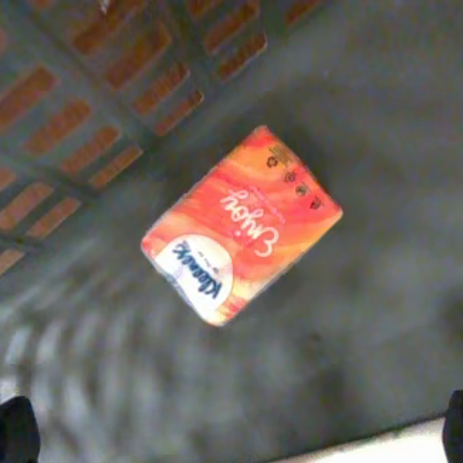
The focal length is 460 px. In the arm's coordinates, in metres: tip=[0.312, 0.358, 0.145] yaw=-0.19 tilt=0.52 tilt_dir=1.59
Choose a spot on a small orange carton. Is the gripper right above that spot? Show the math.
Small orange carton: pixel (235, 233)
Spot straight below the gripper: (271, 343)
Gap right in the picture ≈ -0.013 m
Gap up in the picture ≈ 0.048 m
Picture right, in the arm's axes = (cos(yaw), sin(yaw)) = (cos(-0.19), sin(-0.19)) = (0.982, -0.189)
Picture up, in the arm's axes = (-sin(yaw), cos(yaw)) = (0.189, 0.982)
Move = gap right × picture right + gap up × picture up = -0.013 × (0.982, -0.189) + 0.048 × (0.189, 0.982) = (-0.004, 0.050) m
New position = tip + move = (0.312, 0.358) + (-0.004, 0.050) = (0.308, 0.408) m
Length of the move = √((-0.004)² + 0.050²) = 0.050 m
Lined up (within 0.02 m)? 0.050 ≥ 0.02, so no
